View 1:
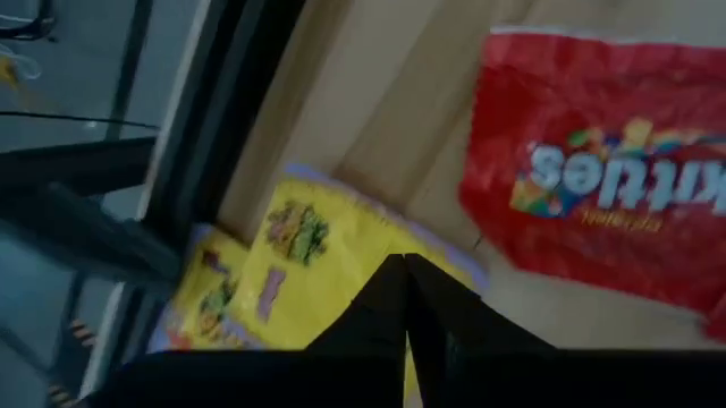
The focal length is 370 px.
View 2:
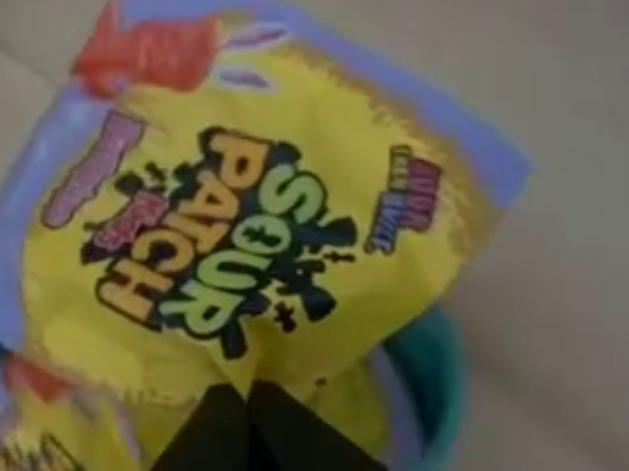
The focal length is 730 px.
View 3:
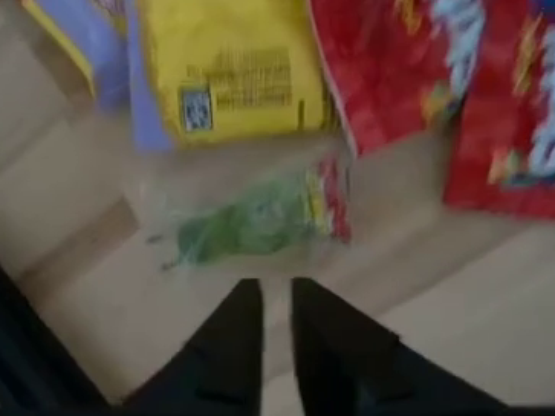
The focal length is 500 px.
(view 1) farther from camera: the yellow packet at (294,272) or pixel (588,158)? The yellow packet at (294,272) is farther.
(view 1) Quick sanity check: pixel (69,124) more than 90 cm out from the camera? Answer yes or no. yes
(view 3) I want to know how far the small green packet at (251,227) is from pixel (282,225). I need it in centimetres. ~1.0 cm
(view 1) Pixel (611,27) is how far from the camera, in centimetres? The depth is 9.5 cm.
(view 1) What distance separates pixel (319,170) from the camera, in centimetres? Approximately 13.5 cm.
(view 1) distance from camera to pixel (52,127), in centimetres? About 146.5 cm.
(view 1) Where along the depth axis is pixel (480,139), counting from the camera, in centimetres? Pixel (480,139) sits about 10.8 cm away.
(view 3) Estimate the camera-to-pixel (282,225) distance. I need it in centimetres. Somewhere near 16.1 cm.
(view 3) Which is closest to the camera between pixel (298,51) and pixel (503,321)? Should be pixel (298,51).
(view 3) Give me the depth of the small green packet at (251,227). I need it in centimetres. The small green packet at (251,227) sits about 16.1 cm away.
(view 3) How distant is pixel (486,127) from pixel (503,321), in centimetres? The distance is about 6.3 cm.
